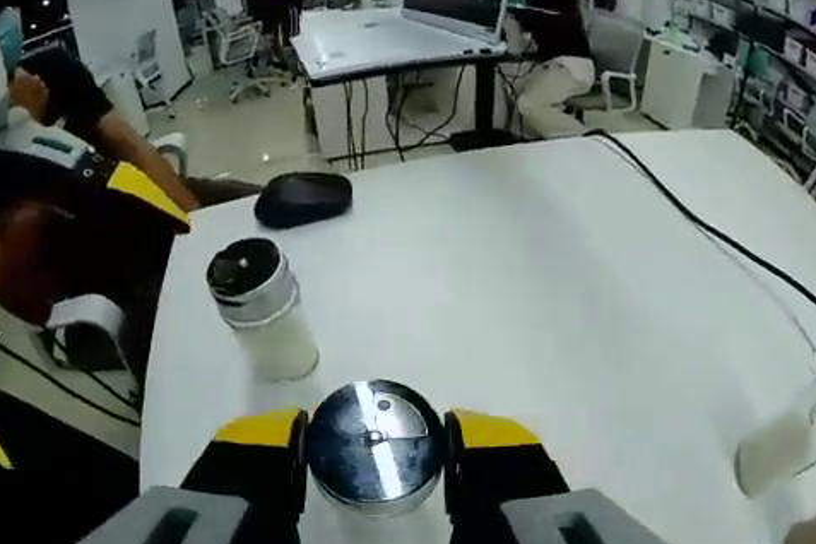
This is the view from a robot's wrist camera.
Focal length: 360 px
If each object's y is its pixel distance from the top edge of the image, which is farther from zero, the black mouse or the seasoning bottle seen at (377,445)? the seasoning bottle
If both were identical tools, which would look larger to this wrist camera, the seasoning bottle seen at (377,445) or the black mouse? the seasoning bottle
